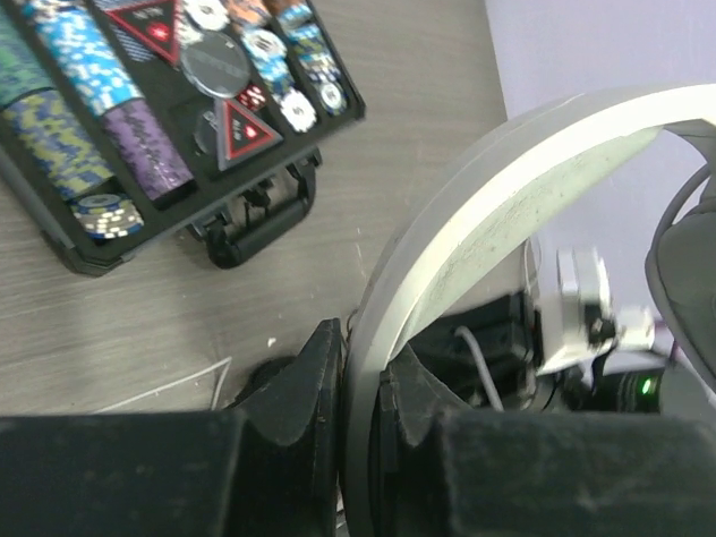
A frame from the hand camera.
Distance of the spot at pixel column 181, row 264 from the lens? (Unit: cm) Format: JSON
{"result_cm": 44}
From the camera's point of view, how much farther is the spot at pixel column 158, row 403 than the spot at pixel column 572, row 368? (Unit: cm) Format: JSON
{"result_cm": 7}
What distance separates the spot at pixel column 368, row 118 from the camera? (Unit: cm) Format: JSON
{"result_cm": 61}
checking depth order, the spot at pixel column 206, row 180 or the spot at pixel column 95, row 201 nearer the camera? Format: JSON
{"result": "spot at pixel column 95, row 201"}
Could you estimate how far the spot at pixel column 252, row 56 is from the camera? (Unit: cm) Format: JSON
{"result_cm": 45}
